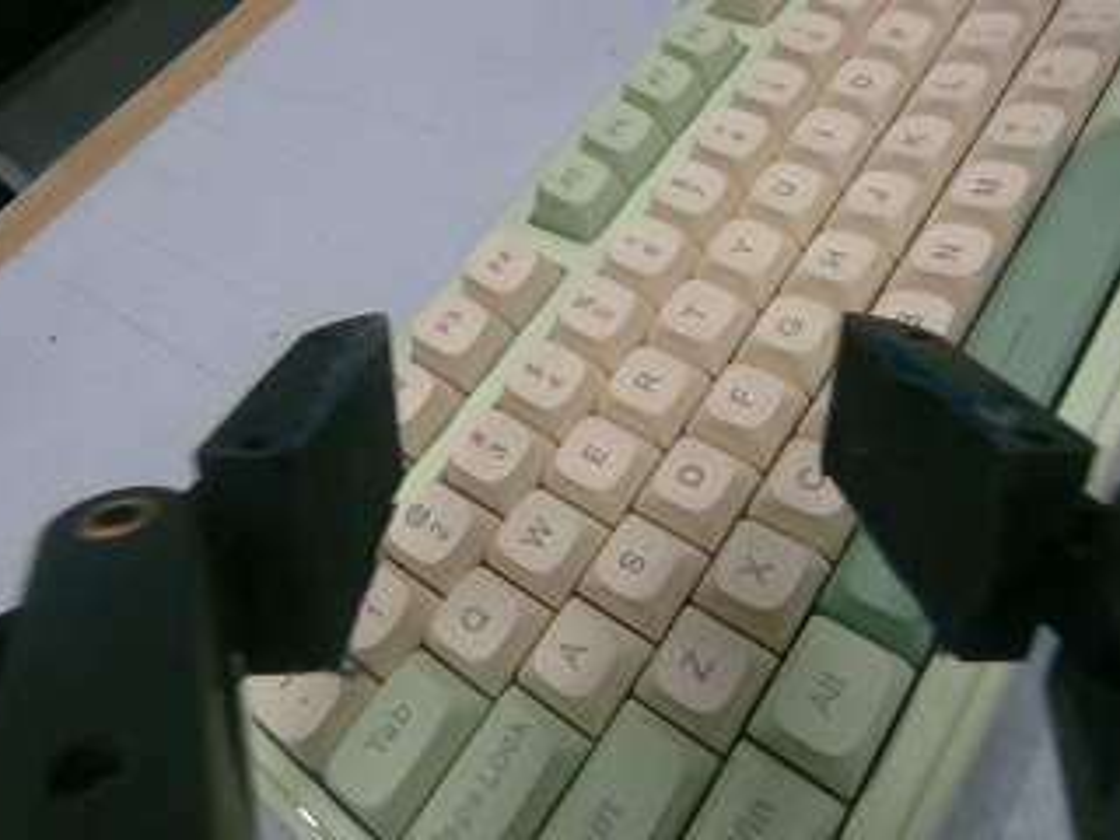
Grasp planning: width of the letter key seen at (x=656, y=463)? -> 16mm.
